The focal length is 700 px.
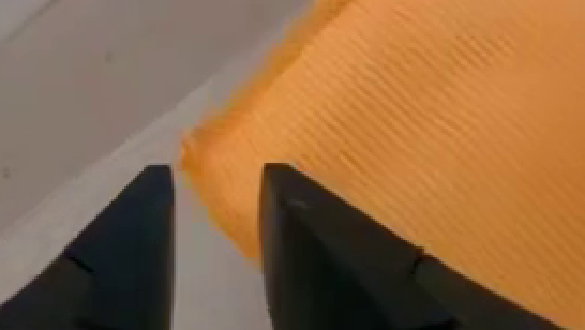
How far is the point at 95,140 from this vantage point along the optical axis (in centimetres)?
17.6

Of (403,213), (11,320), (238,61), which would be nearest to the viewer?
(11,320)

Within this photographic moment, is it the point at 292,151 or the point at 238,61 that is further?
the point at 238,61

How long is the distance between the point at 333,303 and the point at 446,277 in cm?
1.1

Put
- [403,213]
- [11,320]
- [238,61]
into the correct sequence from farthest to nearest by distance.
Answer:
[238,61]
[403,213]
[11,320]

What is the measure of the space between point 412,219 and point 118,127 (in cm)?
7.8

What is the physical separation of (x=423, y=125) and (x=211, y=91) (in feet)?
0.179

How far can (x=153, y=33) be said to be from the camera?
17.6 centimetres

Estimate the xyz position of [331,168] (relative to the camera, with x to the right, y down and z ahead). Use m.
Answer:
(0.007, 0.000, 0.138)

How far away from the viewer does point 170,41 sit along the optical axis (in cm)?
17.5

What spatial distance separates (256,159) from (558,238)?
0.055 metres

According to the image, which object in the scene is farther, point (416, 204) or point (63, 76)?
point (63, 76)

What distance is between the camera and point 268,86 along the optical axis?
14.3 centimetres

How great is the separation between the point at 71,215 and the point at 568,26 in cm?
11.9

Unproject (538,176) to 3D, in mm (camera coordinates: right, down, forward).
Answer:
(43, 2, 139)

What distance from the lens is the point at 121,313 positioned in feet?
0.202

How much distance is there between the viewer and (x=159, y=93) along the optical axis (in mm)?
173

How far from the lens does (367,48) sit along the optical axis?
143 millimetres

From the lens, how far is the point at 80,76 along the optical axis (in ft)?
0.587

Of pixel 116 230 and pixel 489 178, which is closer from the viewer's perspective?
pixel 116 230

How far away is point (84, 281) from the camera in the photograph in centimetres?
6.6

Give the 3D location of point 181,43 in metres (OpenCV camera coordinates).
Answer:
(-0.028, -0.031, 0.174)

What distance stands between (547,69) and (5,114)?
133mm
